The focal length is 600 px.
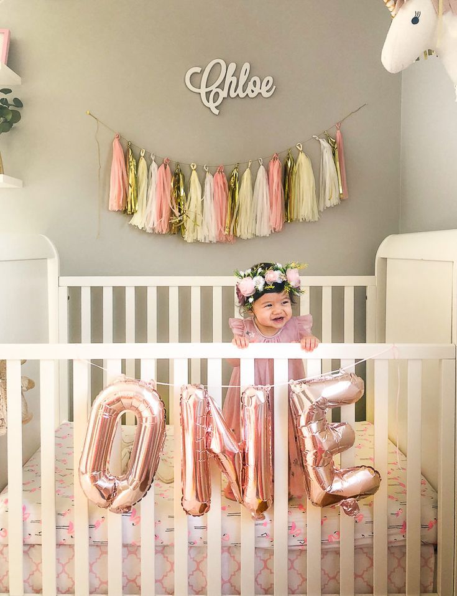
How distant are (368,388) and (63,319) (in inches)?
48.1

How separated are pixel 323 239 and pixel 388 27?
2.83 feet

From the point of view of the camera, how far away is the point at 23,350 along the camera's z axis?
4.66 feet

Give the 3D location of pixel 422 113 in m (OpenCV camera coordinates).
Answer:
(0.70, -0.67, 2.15)

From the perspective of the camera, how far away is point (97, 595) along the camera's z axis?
1.50 meters

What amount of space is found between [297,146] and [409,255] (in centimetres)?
74

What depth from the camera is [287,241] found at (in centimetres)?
243

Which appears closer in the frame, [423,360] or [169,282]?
[423,360]

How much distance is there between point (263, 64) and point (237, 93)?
155 mm

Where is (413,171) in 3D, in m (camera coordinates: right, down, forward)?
(0.70, -0.48, 2.26)

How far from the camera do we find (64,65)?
2.37m

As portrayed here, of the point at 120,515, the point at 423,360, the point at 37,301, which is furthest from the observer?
the point at 37,301

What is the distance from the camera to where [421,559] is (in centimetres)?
154

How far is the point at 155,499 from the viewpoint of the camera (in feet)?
5.23

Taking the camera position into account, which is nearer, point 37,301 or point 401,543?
point 401,543

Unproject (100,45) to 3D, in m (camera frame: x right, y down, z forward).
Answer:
(-0.51, -1.00, 2.37)

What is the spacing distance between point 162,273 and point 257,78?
2.83 feet

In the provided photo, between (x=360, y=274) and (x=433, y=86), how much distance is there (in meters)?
0.77

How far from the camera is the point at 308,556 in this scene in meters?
1.46

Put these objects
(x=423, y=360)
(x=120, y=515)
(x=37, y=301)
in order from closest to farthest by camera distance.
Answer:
(x=120, y=515) → (x=423, y=360) → (x=37, y=301)

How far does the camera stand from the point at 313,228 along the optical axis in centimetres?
243

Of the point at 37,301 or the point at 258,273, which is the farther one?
the point at 37,301

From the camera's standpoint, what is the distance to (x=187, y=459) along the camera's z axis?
1373 millimetres
